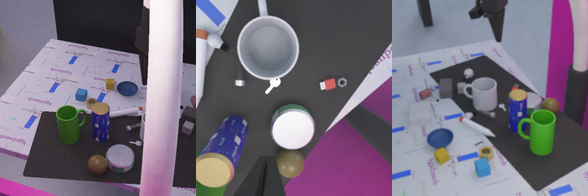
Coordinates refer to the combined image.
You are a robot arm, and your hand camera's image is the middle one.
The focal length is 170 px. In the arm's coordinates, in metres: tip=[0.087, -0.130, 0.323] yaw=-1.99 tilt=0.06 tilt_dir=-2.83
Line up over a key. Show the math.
Key: pixel (273, 84)
Where the gripper would land: (273, 81)
Error right in the image ≈ 0.000 m
Error up in the image ≈ -0.005 m
Image right, in the arm's axes = (cos(yaw), sin(yaw)) = (cos(-1.99), sin(-1.99)) = (-0.407, -0.913)
Image up, in the arm's axes = (-sin(yaw), cos(yaw)) = (0.913, -0.407)
Move = error right × image right + error up × image up = 0.000 × (-0.407, -0.913) + (-0.005) × (0.913, -0.407) = (-0.005, 0.002) m
New position = tip + move = (0.087, -0.130) + (-0.005, 0.002) = (0.082, -0.128) m
Length of the move = √((-0.005)² + 0.002²) = 0.005 m
Already lined up (within 0.02 m)? 0.005 < 0.02, so yes
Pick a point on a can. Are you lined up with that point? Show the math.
Can: pixel (292, 127)
Where the gripper would land: (273, 81)
Error right in the image ≈ 0.035 m
Error up in the image ≈ -0.081 m
Image right, in the arm's axes = (cos(yaw), sin(yaw)) = (cos(-1.99), sin(-1.99)) = (-0.407, -0.913)
Image up, in the arm's axes = (-sin(yaw), cos(yaw)) = (0.913, -0.407)
Move = error right × image right + error up × image up = 0.035 × (-0.407, -0.913) + (-0.081) × (0.913, -0.407) = (-0.088, 0.001) m
New position = tip + move = (0.087, -0.130) + (-0.088, 0.001) = (-0.001, -0.129) m
Length of the move = √((-0.088)² + 0.001²) = 0.088 m
Lined up (within 0.02 m)? 0.088 ≥ 0.02, so no
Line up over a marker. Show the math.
Marker: pixel (199, 65)
Where the gripper would land: (273, 81)
Error right in the image ≈ -0.126 m
Error up in the image ≈ 0.032 m
Image right, in the arm's axes = (cos(yaw), sin(yaw)) = (cos(-1.99), sin(-1.99)) = (-0.407, -0.913)
Image up, in the arm's axes = (-sin(yaw), cos(yaw)) = (0.913, -0.407)
Move = error right × image right + error up × image up = -0.126 × (-0.407, -0.913) + 0.032 × (0.913, -0.407) = (0.080, 0.102) m
New position = tip + move = (0.087, -0.130) + (0.080, 0.102) = (0.167, -0.028) m
Length of the move = √(0.080² + 0.102²) = 0.130 m
Already lined up (within 0.02 m)? 0.130 ≥ 0.02, so no
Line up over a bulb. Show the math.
Bulb: pixel (217, 42)
Where the gripper would land: (273, 81)
Error right in the image ≈ -0.090 m
Error up in the image ≈ 0.069 m
Image right, in the arm's axes = (cos(yaw), sin(yaw)) = (cos(-1.99), sin(-1.99)) = (-0.407, -0.913)
Image up, in the arm's axes = (-sin(yaw), cos(yaw)) = (0.913, -0.407)
Move = error right × image right + error up × image up = -0.090 × (-0.407, -0.913) + 0.069 × (0.913, -0.407) = (0.100, 0.054) m
New position = tip + move = (0.087, -0.130) + (0.100, 0.054) = (0.187, -0.076) m
Length of the move = √(0.100² + 0.054²) = 0.114 m
Already lined up (within 0.02 m)? 0.114 ≥ 0.02, so no
